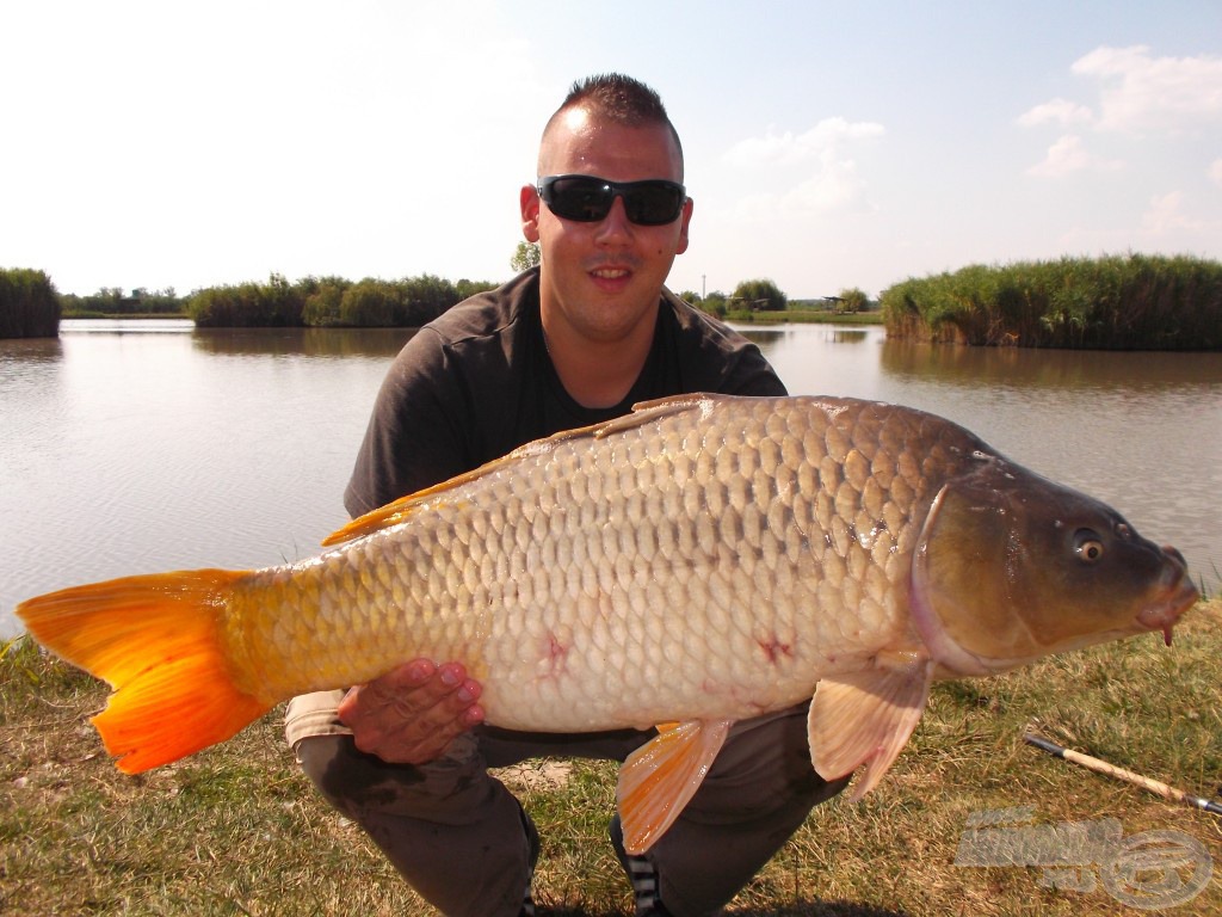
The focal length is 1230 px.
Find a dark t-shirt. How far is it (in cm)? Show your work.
Position in the image: (519, 389)
Edge pixels: (369, 425), (744, 338)
Span in the image = sqrt((744 - 369)^2 + (425 - 338)^2) = 385 px
Physical span: about 37.7 cm
Distance from the camera = focal length * physical span / span in the image = 1230 * 37.7 / 385 = 120.4 cm
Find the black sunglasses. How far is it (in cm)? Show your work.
Position in the image: (605, 194)
Edge pixels: (539, 194), (682, 203)
Span in the image = sqrt((682 - 539)^2 + (203 - 194)^2) = 143 px
Physical span: about 14.3 cm
Distance from the camera = focal length * physical span / span in the image = 1230 * 14.3 / 143 = 123.0 cm
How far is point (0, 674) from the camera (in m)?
1.534
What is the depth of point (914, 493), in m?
0.898
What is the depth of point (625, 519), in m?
0.912
